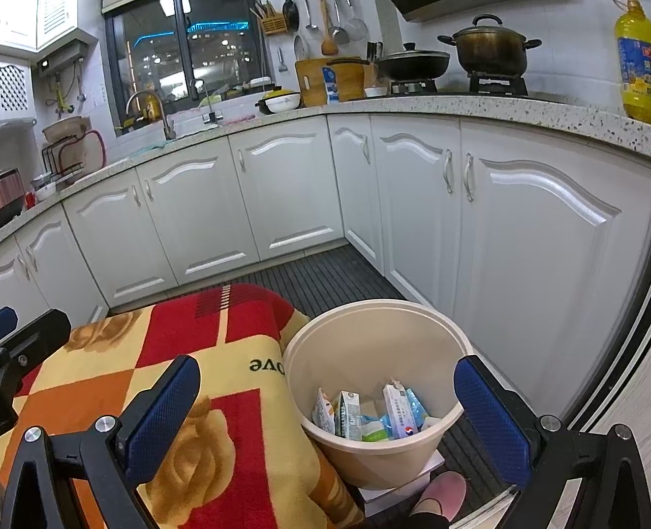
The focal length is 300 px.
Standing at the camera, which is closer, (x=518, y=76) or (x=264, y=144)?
(x=518, y=76)

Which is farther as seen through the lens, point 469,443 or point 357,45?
point 357,45

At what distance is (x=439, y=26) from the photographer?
1.031 metres

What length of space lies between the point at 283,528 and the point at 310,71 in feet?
5.624

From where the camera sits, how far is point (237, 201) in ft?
4.491

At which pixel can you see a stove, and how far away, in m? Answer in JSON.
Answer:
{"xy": [498, 84], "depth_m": 0.673}

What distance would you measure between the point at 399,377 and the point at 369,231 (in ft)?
2.618

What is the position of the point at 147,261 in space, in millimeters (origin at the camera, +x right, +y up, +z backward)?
(-890, 22, -1342)

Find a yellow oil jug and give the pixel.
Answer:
[647,66]

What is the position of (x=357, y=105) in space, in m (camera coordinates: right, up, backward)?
(0.110, 0.535, -0.918)

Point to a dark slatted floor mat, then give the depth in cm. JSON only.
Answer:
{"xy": [320, 277], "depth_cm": 141.7}

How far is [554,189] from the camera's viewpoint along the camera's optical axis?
381 millimetres

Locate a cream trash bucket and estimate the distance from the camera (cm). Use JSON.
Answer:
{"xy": [345, 445], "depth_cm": 28.0}

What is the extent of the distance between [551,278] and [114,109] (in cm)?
223.1

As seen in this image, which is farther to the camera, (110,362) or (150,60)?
(150,60)

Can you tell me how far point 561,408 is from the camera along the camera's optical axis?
0.433 metres

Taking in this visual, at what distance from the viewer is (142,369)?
1.073ft

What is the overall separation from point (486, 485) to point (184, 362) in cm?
76.4

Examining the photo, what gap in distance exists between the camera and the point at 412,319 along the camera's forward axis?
0.471 m

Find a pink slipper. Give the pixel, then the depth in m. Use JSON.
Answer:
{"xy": [441, 496], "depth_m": 0.456}

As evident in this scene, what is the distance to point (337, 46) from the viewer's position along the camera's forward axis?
1.370m

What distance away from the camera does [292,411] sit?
0.278 m
